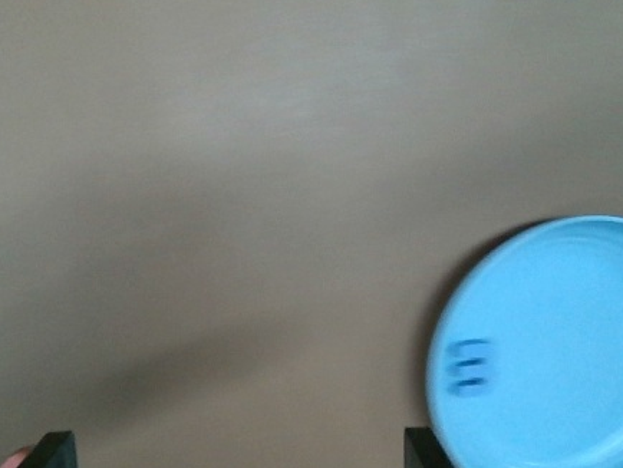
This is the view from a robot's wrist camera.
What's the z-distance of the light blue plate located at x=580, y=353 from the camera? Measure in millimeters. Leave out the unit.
374
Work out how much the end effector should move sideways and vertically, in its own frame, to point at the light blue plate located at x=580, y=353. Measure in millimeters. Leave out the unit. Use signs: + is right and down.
217, 45
